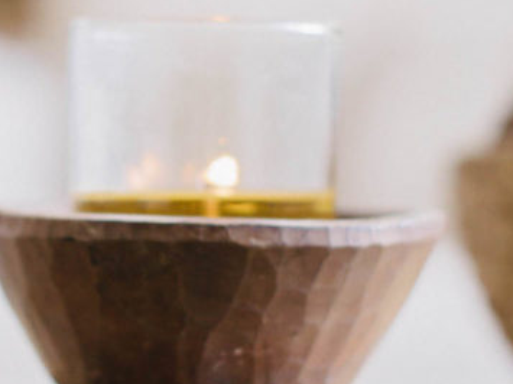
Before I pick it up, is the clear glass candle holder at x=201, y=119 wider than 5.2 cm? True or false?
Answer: True
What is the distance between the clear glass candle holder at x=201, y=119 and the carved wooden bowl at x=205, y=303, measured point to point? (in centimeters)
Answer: A straight line from the clear glass candle holder at x=201, y=119 to the carved wooden bowl at x=205, y=303 would be 6.0 cm long.
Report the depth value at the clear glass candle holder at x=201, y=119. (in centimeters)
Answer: The range from the camera to the clear glass candle holder at x=201, y=119 is 55.6 cm.
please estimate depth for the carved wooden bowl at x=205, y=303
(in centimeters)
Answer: The range from the camera to the carved wooden bowl at x=205, y=303 is 51.6 cm.
